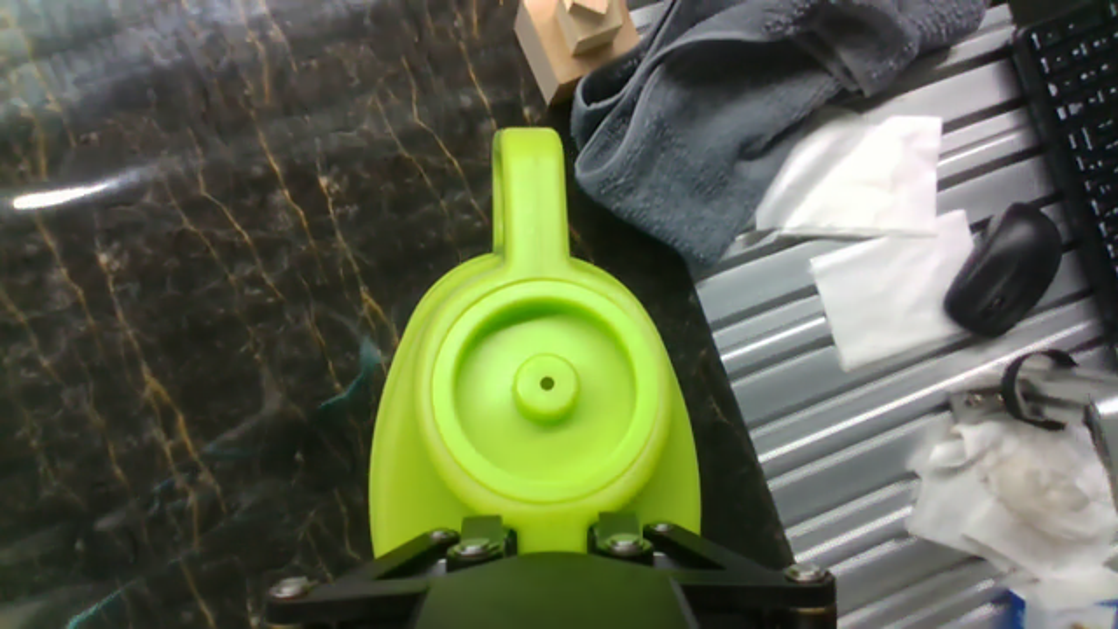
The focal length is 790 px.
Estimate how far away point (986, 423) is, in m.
0.60
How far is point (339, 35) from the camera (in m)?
0.53
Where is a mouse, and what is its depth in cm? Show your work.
Location: (996, 271)
Edges: (978, 334), (1036, 205)
Span in the image = √((1036 − 978)² + (334 − 205)²) = 141 px
Real span ≈ 10.4 cm
Depth = focal length × real span / span in the image = 790 × 10.4 / 141 = 58.3 cm
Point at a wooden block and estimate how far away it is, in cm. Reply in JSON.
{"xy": [577, 35], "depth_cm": 47.1}
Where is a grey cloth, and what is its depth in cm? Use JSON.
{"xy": [752, 105], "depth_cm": 53.2}
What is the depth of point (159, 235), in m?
0.52
